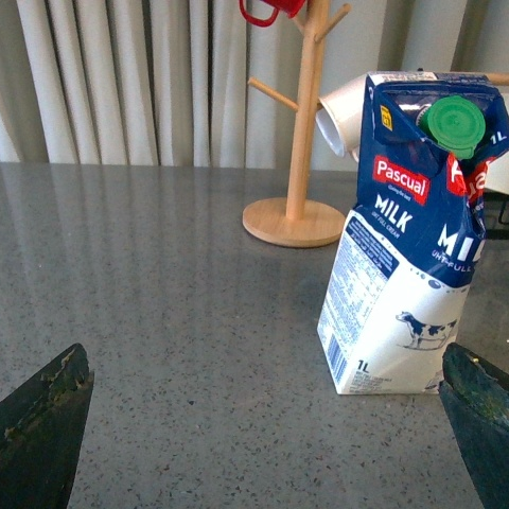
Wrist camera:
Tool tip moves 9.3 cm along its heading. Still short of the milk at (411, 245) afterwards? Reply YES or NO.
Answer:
YES
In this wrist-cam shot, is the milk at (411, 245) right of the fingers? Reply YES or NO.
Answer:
YES
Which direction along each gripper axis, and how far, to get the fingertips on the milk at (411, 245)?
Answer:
right: 9.6 cm / down: 3.9 cm / forward: 12.7 cm
